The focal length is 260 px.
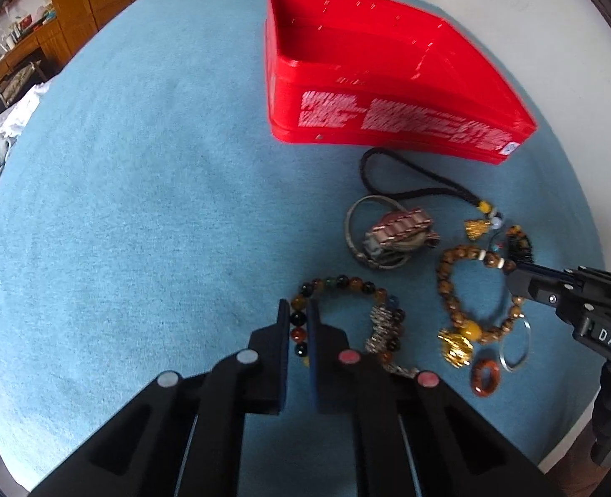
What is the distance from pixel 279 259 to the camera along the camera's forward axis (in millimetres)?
142

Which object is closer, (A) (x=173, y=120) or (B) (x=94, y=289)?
(B) (x=94, y=289)

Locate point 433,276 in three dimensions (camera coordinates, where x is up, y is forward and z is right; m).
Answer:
(-0.018, 0.154, 0.085)

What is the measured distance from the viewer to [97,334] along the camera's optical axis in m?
0.110

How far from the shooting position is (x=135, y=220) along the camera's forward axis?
136 millimetres

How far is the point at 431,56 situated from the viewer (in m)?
0.265

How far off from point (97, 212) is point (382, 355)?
0.202 metres

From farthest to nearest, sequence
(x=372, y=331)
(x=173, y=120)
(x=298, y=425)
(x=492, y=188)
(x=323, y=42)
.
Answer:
(x=323, y=42) → (x=492, y=188) → (x=173, y=120) → (x=372, y=331) → (x=298, y=425)

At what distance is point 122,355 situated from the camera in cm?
11.0

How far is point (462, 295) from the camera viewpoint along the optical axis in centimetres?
15.3

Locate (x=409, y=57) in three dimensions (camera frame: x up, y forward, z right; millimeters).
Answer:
(252, 249, 141)

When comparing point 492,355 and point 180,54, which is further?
point 180,54

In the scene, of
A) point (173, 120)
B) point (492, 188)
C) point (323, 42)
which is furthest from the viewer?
point (323, 42)

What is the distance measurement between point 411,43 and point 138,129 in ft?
1.223

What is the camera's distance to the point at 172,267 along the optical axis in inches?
5.19

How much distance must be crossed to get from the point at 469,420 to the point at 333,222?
0.128 m

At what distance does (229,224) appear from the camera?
144 millimetres

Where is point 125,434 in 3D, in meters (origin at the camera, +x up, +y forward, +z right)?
(-0.047, 0.039, -0.045)

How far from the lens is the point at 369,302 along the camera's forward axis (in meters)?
0.142

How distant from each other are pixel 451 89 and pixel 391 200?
22.4cm

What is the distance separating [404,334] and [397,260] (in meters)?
0.045

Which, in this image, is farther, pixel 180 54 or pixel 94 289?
pixel 180 54

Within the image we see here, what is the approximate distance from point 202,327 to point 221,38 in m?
0.304
